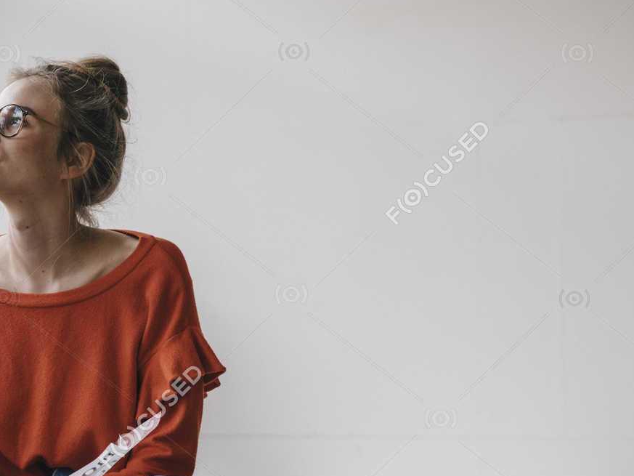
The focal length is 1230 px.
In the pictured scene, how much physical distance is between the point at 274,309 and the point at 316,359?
190 millimetres

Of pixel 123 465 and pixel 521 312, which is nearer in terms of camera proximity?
pixel 123 465

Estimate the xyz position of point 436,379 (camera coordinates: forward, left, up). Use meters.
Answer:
(3.35, -0.32, -0.39)

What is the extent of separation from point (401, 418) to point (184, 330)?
1.77 metres

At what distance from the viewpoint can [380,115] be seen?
348 centimetres

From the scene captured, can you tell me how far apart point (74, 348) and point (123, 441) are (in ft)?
0.48

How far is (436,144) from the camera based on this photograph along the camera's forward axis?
343cm

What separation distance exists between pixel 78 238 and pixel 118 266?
96mm

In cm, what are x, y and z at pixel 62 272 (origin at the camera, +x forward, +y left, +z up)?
(171, 36, -5)

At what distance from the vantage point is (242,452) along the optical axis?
3.48 meters

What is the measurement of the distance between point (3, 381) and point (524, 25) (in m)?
2.15

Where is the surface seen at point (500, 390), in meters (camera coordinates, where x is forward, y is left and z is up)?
(3.31, -0.49, -0.41)

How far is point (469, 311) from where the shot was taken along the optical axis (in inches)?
132

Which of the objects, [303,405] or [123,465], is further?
[303,405]

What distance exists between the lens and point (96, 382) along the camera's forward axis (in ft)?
5.31

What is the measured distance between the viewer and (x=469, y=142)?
11.2 ft

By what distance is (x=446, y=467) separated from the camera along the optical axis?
331 cm

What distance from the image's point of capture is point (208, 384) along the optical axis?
1701 mm

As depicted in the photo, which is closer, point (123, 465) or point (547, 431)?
point (123, 465)

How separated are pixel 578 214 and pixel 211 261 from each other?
3.39 feet

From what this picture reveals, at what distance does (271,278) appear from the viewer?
3503 mm
